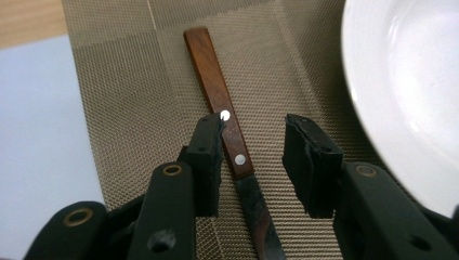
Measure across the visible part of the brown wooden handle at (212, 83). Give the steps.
Actual size ≈ 9.8 cm
Edge pixels: (194, 28), (243, 177)
Apparent size = √((243 − 194)² + (177 − 28)²) = 157 px
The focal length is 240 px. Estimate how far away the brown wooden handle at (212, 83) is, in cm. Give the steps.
Depth = focal length × actual size ÷ apparent size = 240 × 9.8 ÷ 157 = 15.0 cm
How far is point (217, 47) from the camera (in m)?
0.16
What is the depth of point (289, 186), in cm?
14.3
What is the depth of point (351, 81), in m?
0.12
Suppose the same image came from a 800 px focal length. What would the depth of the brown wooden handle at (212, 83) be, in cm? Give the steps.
Depth = focal length × actual size ÷ apparent size = 800 × 9.8 ÷ 157 = 49.9 cm
